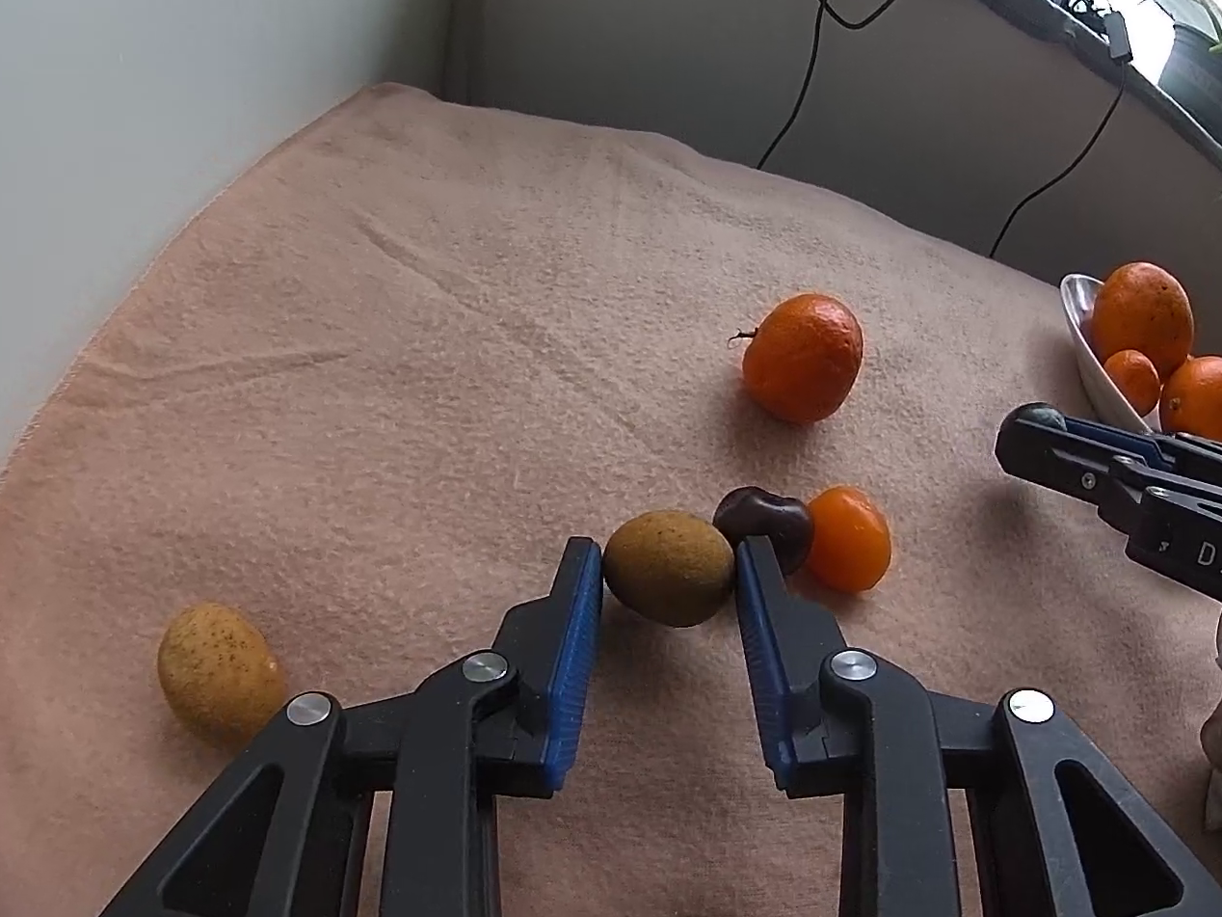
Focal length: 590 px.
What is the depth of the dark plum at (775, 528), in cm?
14.4
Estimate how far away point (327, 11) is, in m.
0.199
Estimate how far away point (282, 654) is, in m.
0.096
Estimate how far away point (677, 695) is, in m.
0.117
